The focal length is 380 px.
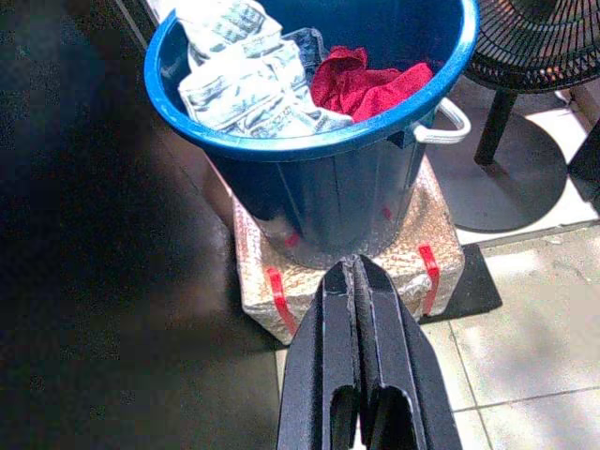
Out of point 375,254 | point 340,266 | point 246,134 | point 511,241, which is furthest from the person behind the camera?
point 511,241

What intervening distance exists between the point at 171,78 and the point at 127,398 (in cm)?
29.1

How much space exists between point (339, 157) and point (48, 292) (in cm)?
21.6

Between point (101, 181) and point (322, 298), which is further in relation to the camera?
point (101, 181)

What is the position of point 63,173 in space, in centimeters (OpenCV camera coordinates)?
(-17.3, -3.6, 27.6)

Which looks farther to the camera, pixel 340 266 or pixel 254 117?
pixel 254 117

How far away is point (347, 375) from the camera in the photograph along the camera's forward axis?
7.0 cm

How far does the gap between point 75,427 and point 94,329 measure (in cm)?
6.2

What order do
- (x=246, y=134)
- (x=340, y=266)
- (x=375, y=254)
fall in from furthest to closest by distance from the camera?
1. (x=375, y=254)
2. (x=246, y=134)
3. (x=340, y=266)

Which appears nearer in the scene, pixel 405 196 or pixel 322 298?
pixel 322 298

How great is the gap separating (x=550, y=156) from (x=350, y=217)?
672 mm

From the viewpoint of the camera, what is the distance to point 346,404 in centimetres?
7.2

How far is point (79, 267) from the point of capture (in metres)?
0.268

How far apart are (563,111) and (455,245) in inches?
25.09

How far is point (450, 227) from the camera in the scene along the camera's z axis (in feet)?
1.821

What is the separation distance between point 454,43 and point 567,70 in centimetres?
30.0

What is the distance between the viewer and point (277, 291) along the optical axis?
0.549 m

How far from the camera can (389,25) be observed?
467 millimetres

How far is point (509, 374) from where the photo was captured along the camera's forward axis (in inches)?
27.37

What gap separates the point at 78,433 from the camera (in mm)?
231

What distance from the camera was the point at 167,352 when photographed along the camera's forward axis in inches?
14.13

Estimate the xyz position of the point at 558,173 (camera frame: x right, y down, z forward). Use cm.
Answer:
(54.9, -10.8, 82.3)

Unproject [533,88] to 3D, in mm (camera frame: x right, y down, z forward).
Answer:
(326, -191, 539)
